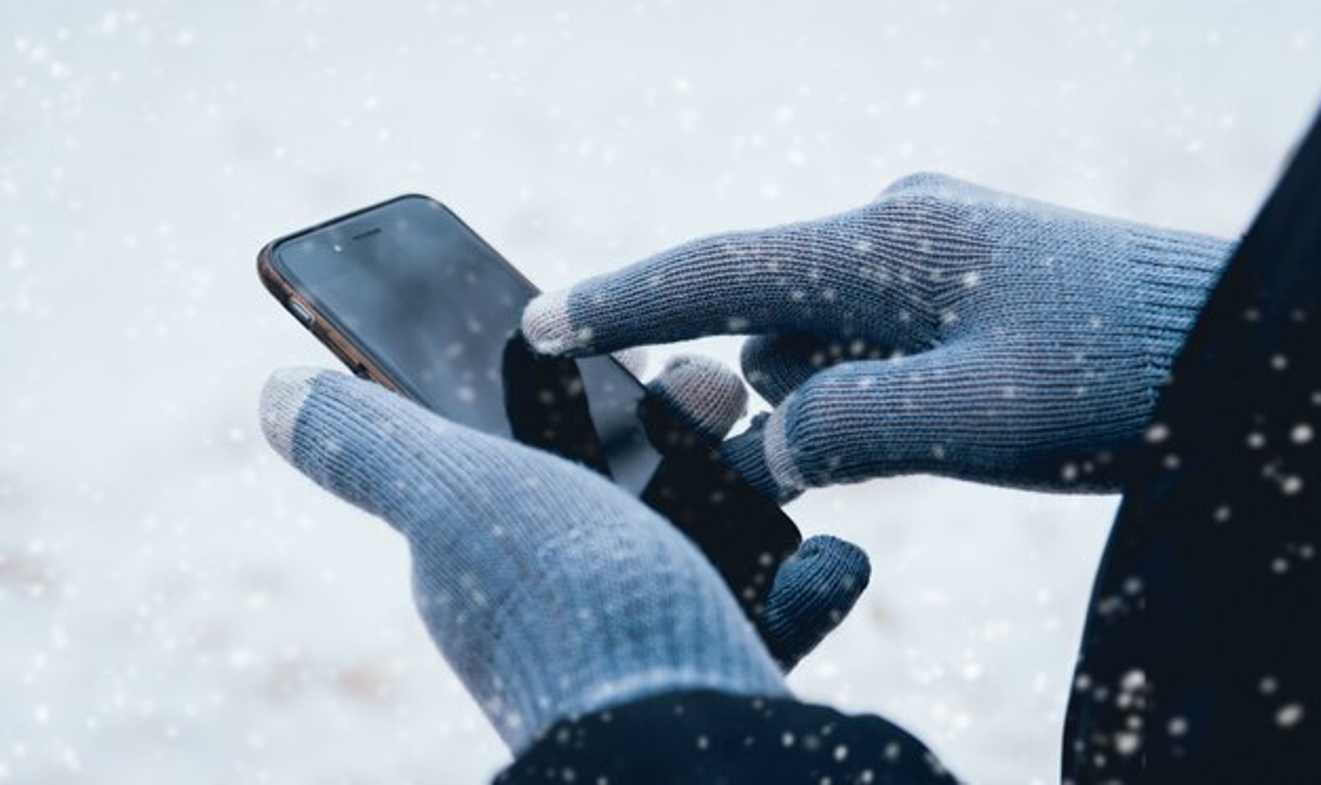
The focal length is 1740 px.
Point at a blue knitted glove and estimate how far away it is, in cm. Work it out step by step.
Position in the image: (923, 334)
Edges: (524, 328), (1182, 340)
Span in the image = √((1182 − 524)² + (340 − 328)²) = 658 px
Actual span ≈ 18.5 cm
Distance from the camera = focal length × actual span ÷ span in the image = 1740 × 18.5 ÷ 658 = 48.9 cm
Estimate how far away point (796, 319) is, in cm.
51.9
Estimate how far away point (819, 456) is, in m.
0.488
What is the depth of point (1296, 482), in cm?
36.4
